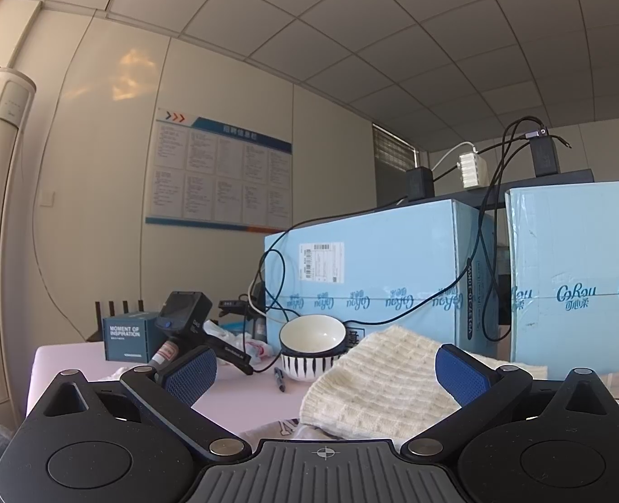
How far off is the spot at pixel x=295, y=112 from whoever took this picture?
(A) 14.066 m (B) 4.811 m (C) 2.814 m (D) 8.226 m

C

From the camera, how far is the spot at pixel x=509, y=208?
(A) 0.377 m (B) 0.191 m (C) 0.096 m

A

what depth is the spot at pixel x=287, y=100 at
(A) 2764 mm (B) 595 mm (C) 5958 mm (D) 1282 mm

A

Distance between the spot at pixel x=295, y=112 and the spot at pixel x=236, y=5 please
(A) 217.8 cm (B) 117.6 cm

B

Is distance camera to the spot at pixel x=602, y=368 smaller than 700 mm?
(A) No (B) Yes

B

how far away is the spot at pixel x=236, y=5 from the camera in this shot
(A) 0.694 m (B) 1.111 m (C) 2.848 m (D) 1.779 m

D

